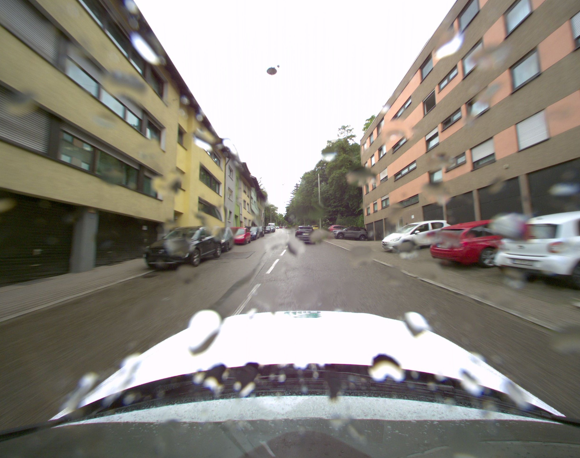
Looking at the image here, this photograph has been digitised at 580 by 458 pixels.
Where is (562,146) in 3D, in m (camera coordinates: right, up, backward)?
(10.09, 3.02, -7.97)

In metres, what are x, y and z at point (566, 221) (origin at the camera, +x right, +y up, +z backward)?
(6.29, 0.16, -4.93)

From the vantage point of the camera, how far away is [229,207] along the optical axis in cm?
2747

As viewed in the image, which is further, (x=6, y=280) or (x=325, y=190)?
(x=325, y=190)

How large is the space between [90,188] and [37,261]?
266cm

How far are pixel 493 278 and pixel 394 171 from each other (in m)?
16.9

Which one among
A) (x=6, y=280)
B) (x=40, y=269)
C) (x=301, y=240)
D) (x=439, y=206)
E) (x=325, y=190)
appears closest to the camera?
(x=6, y=280)

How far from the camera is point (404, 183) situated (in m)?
19.3

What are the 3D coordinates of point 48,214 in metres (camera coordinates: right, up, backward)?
(-7.42, 0.46, -7.36)

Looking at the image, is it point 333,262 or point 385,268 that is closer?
point 385,268

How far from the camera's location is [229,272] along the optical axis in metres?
7.81

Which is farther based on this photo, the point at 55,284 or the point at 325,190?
the point at 325,190

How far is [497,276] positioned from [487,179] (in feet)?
25.1

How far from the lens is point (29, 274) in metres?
6.93

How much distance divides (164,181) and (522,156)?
688 inches

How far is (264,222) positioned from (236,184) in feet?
146

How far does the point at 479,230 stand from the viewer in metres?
7.28

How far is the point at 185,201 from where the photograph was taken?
640 inches

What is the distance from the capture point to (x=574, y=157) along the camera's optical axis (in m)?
7.68

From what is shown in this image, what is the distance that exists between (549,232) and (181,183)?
1795 cm

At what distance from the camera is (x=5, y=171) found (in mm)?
5878

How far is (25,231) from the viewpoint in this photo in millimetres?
6818

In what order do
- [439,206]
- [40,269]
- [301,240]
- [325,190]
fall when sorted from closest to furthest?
1. [40,269]
2. [439,206]
3. [301,240]
4. [325,190]
